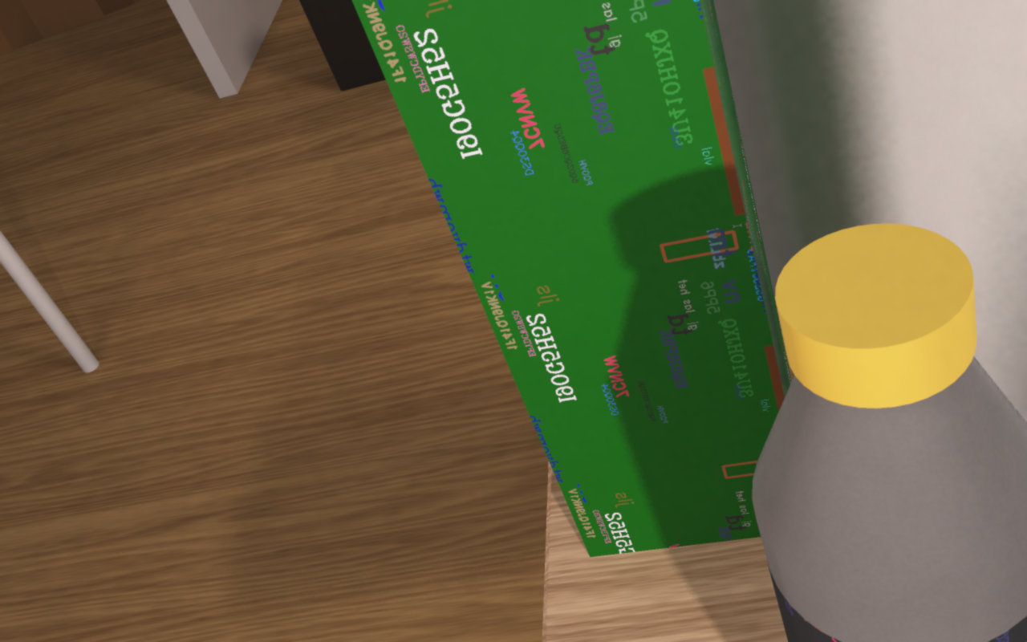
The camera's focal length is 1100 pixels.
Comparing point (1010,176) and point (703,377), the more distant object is point (703,377).
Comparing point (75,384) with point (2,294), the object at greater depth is point (2,294).
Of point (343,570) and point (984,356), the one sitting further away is point (343,570).
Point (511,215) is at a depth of 267mm.
